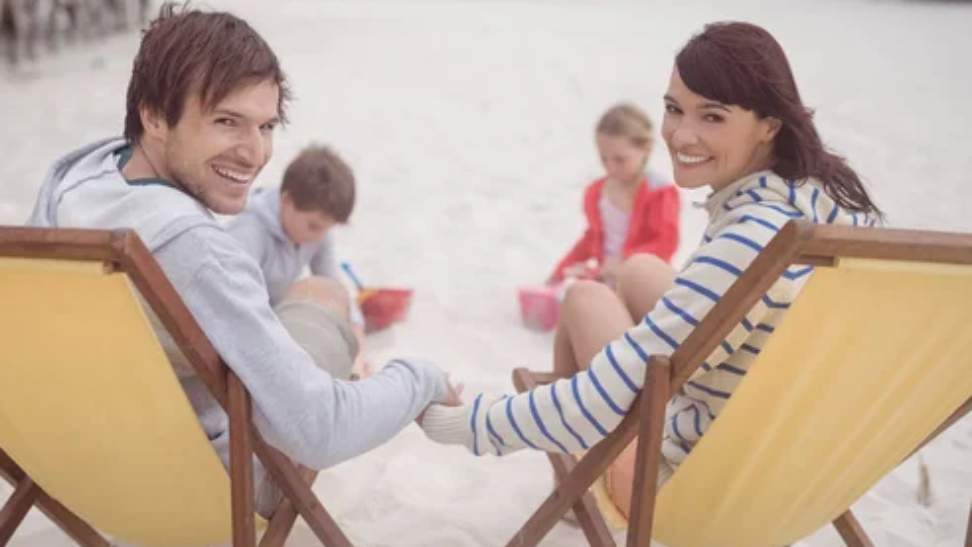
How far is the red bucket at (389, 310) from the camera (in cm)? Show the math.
Edges: (358, 300), (411, 300)
Actual size: about 18.6 cm
Size in pixels = 411 - 358 = 53 px
Focal length: about 1140 px
Depth = focal length * actual size / size in pixels = 1140 * 18.6 / 53 = 400.1 cm
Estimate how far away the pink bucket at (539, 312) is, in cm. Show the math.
Edges: (539, 286), (539, 331)
Actual size: about 16.5 cm
Size in pixels = 331 - 286 = 45 px
Depth = focal length * actual size / size in pixels = 1140 * 16.5 / 45 = 418.0 cm
